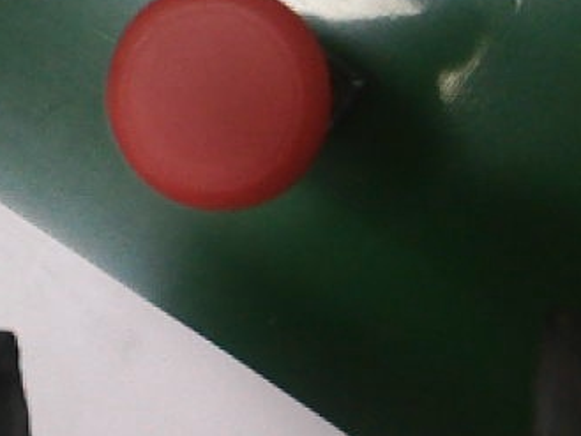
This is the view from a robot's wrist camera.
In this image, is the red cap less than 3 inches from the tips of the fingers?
Yes
